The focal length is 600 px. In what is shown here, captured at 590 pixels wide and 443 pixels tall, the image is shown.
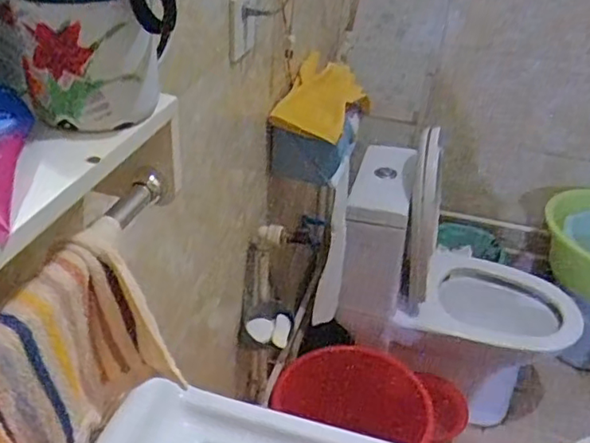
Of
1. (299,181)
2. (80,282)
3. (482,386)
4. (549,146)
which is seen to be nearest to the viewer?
(80,282)

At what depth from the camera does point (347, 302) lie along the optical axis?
58.54 inches

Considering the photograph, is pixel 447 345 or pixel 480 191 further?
pixel 480 191

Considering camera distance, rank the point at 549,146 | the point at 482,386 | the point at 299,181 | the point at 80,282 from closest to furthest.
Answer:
the point at 80,282 → the point at 299,181 → the point at 482,386 → the point at 549,146

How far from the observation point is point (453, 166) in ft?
6.431

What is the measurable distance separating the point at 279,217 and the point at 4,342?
915 millimetres

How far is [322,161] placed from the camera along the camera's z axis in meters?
1.128

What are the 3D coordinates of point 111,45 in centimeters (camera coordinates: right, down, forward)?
(-11.7, -11.2, 37.8)

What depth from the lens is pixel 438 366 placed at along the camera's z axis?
5.274 feet

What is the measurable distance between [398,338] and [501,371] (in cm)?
32.4

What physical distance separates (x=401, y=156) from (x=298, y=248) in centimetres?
53.0

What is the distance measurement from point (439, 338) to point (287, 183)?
0.627 m

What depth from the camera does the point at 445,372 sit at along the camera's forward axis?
5.339ft

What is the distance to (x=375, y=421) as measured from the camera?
1667mm

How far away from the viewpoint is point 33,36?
37.1cm

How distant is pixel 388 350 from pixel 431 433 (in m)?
0.322

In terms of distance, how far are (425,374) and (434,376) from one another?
25mm

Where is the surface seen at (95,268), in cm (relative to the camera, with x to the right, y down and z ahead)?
(-13.8, 3.3, 40.8)

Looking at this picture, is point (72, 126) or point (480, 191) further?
point (480, 191)

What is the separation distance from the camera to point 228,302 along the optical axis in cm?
111.2

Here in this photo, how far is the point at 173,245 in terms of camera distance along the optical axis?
850 millimetres

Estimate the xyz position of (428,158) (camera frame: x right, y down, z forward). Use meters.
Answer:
(0.340, -0.161, 1.540)

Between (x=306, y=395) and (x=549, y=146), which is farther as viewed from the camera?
(x=549, y=146)
